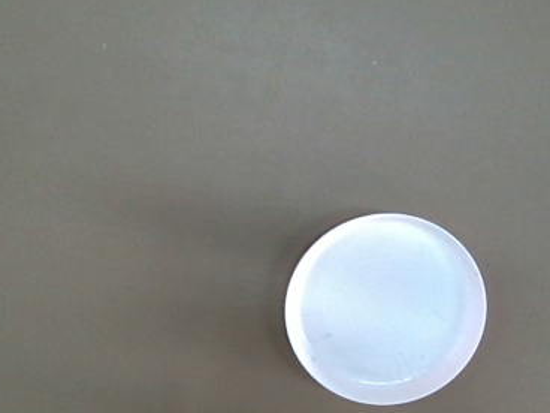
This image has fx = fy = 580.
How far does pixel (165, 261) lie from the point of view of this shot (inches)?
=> 22 inches, roughly.
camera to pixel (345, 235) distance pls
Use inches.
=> Estimated at 21 inches.
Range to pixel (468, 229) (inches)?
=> About 21 inches.
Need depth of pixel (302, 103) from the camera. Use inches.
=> 21 inches from the camera.
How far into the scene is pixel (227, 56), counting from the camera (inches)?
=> Depth: 21 inches.
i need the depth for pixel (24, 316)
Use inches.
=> Somewhere near 22 inches.
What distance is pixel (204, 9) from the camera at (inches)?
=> Somewhere near 21 inches.
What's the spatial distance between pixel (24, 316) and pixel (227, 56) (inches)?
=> approx 13 inches
